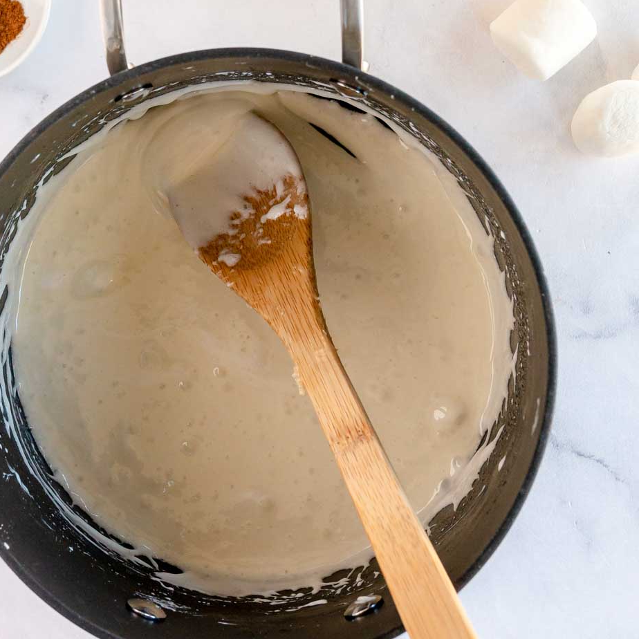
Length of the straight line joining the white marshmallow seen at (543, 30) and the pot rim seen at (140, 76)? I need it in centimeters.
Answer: 18.7
